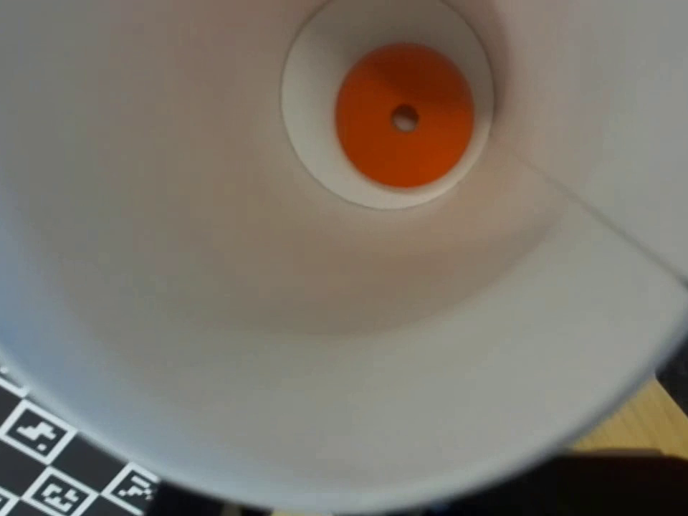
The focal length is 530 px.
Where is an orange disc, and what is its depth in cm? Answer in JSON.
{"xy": [405, 153], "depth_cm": 14.7}
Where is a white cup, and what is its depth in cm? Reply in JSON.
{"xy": [319, 373], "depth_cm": 8.3}
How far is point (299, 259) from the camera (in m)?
0.11
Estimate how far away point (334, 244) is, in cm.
12.7
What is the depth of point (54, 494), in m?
0.19
